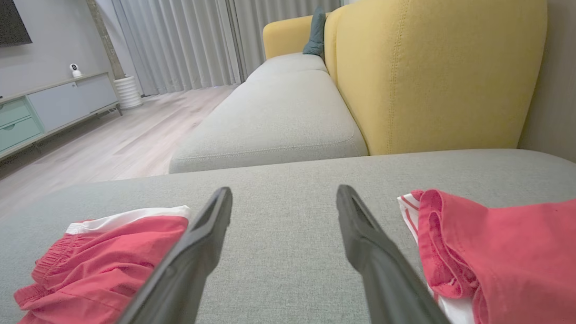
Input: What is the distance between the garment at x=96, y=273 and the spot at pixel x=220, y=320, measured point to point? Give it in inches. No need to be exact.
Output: ~5 inches.
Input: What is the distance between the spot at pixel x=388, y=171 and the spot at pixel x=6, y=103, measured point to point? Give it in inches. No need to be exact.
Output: ~104 inches.
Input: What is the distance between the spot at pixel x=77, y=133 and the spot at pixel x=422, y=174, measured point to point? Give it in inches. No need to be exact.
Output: ~125 inches.
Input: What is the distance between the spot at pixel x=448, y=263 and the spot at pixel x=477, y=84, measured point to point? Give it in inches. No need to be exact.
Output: ~17 inches.
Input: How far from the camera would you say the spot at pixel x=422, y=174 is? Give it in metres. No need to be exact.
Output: ~0.40 metres.
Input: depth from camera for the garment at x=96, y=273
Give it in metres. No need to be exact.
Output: ~0.24 metres.
